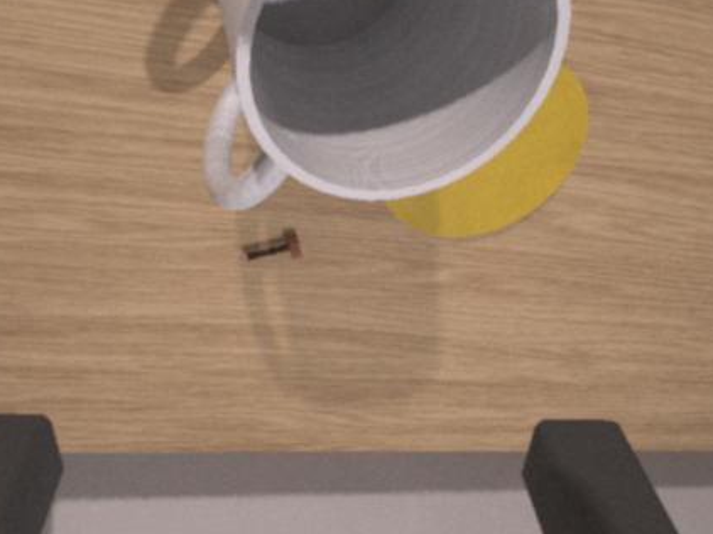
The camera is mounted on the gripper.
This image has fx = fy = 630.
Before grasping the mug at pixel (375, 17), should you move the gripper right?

yes

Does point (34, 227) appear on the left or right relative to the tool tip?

It's left for point (34, 227).

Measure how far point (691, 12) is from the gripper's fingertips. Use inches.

The fingertips are 10.9in from point (691, 12).

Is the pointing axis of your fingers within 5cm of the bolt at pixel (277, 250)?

no

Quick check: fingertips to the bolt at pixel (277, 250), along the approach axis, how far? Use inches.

7.5in or so.

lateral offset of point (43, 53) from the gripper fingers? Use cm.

About 9.4cm left, I think.

